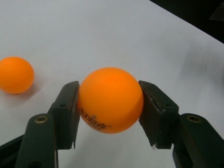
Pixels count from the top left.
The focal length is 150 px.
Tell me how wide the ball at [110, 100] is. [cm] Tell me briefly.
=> Width-wise, the ball at [110, 100] comes in at 3.2 cm.
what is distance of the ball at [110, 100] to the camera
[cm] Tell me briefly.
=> The ball at [110, 100] appears at a camera distance of 6.7 cm.
